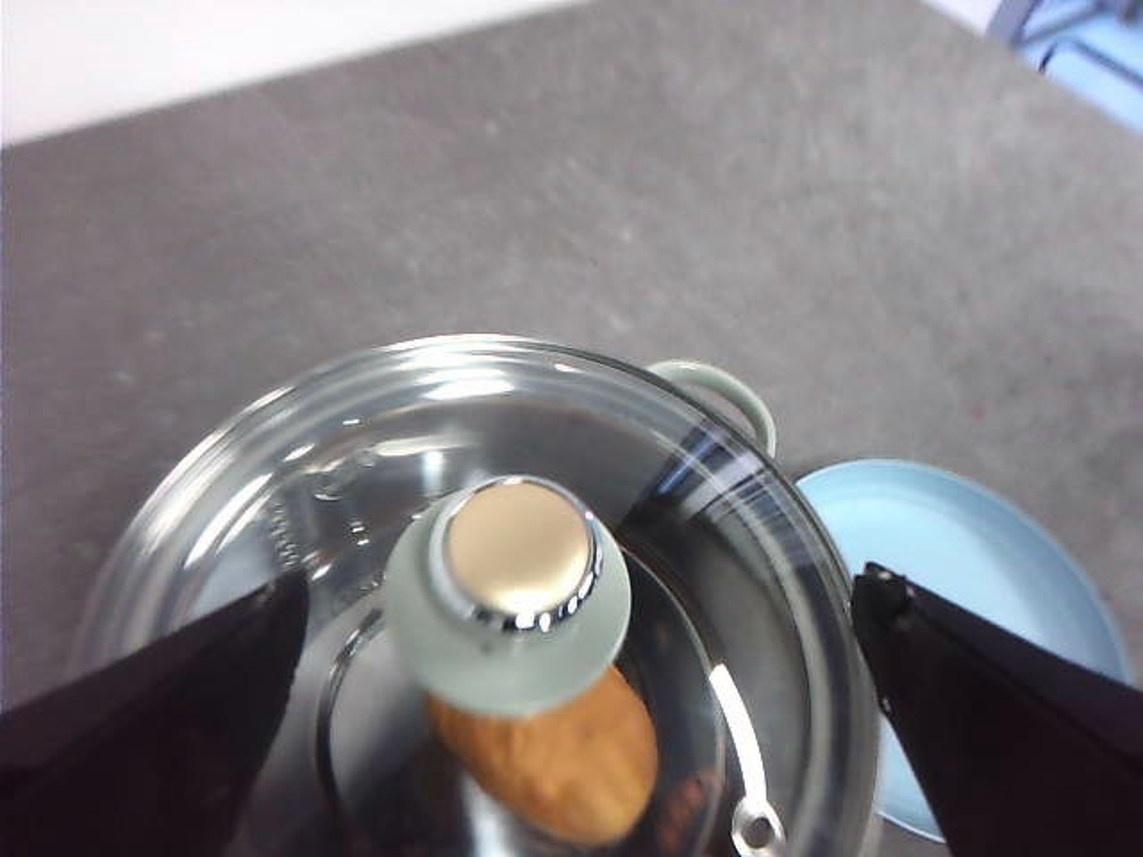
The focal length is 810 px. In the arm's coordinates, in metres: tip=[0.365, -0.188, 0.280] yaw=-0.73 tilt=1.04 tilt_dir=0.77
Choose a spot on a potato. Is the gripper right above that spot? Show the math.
Potato: at (558, 766)
Where the gripper would land: below the picture
Offset right in the picture: about 0.010 m
Offset up in the picture: about 0.020 m
Picture right, in the arm's axes = (cos(yaw), sin(yaw)) = (cos(-0.73), sin(-0.73)) = (0.745, -0.667)
Picture up, in the arm's axes = (-sin(yaw), cos(yaw)) = (0.667, 0.745)
Move = offset right * picture right + offset up * picture up = 0.010 * (0.745, -0.667) + 0.020 * (0.667, 0.745) = (0.021, 0.008) m
Goal = tip + move = (0.365, -0.188) + (0.021, 0.008) = (0.386, -0.180) m
Distance to move = sqrt(0.021^2 + 0.008^2) = 0.022 m
Lined up (within 0.02 m)? 0.022 >= 0.02, so no
